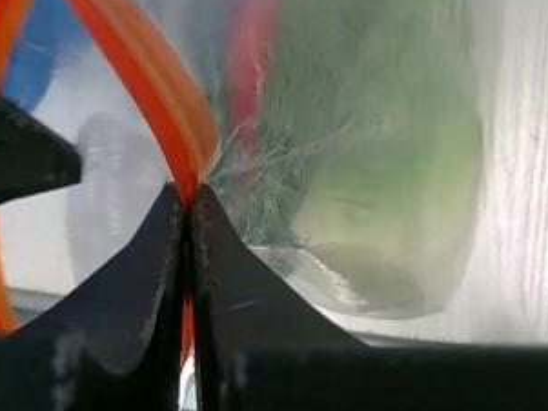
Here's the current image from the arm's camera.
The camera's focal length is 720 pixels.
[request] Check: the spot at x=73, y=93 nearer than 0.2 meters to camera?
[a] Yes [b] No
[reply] [b]
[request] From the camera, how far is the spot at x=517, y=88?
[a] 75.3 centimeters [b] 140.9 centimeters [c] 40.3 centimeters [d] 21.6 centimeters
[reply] [c]
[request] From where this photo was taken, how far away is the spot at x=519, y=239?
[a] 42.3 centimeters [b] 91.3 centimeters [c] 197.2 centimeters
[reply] [a]
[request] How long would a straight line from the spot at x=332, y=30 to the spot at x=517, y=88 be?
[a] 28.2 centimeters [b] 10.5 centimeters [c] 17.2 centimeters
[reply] [b]
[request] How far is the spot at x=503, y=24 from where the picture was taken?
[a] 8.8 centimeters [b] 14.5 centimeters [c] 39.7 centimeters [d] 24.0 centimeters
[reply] [c]
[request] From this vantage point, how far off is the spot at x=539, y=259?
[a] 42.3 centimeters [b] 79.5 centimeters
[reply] [a]
